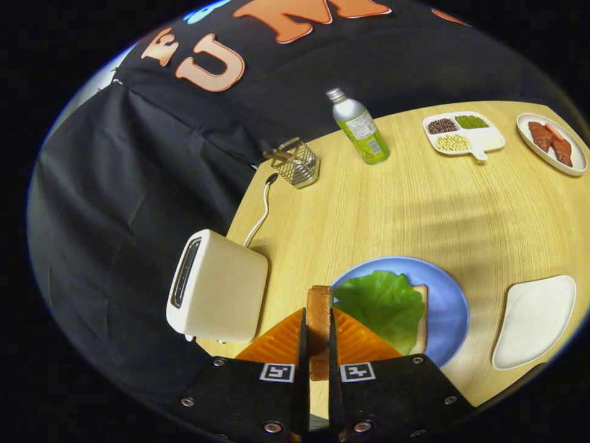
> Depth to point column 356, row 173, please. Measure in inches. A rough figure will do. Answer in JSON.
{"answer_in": 16}
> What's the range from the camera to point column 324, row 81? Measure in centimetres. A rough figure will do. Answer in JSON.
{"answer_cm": 49}
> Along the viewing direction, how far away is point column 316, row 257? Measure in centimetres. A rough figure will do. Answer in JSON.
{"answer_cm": 36}
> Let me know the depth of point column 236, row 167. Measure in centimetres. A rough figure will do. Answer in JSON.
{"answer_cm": 102}
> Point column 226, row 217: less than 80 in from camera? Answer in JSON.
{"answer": true}
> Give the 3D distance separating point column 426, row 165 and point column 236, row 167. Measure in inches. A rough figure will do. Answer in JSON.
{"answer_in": 37}
